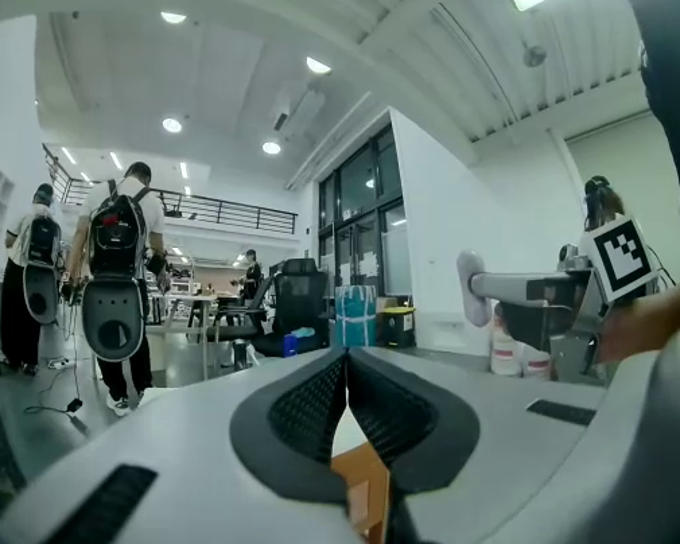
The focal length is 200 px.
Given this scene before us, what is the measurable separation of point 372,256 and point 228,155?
4.995 meters

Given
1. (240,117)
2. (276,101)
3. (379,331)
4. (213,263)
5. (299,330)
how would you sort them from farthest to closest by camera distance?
(213,263) → (240,117) → (276,101) → (379,331) → (299,330)

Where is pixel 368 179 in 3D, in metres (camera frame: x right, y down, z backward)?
(0.643, -2.086, -4.278)

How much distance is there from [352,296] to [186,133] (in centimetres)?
605.3

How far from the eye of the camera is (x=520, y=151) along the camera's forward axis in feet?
5.154

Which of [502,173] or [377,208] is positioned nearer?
[502,173]

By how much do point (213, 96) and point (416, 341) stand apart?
6336 mm

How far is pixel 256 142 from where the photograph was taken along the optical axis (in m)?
4.913

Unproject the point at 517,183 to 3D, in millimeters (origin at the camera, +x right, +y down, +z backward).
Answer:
(1963, -921, -1670)

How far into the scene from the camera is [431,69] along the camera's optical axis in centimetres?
108.4

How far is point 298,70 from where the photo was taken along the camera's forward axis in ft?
9.603

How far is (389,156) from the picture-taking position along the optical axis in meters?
3.754

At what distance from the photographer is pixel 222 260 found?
643.2cm

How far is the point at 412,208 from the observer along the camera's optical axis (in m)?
2.875

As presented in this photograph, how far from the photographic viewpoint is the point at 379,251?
12.661 feet

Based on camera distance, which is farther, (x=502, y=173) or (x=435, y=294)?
(x=435, y=294)

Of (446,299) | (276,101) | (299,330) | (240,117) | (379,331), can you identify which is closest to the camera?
(299,330)

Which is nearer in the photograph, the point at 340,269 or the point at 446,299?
the point at 446,299

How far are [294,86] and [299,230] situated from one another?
3995mm

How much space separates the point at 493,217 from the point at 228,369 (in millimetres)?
3301

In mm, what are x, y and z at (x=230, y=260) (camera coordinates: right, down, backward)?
(-3790, -341, -6587)

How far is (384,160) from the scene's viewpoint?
3.884 metres

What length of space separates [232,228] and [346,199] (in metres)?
3.204
